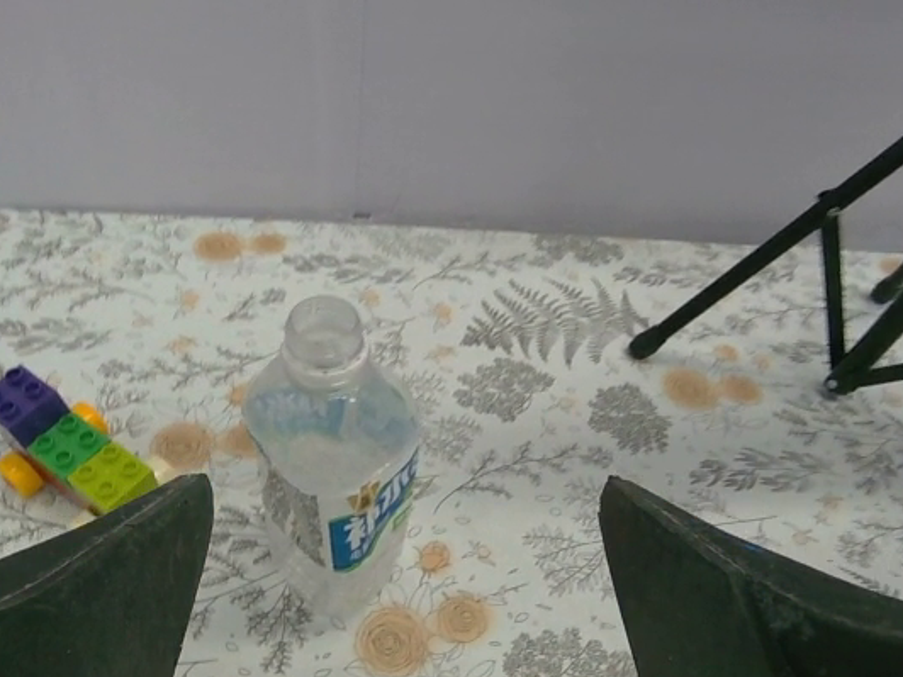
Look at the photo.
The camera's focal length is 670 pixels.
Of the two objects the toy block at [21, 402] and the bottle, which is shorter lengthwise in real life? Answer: the toy block
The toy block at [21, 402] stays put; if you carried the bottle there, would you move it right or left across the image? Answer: left
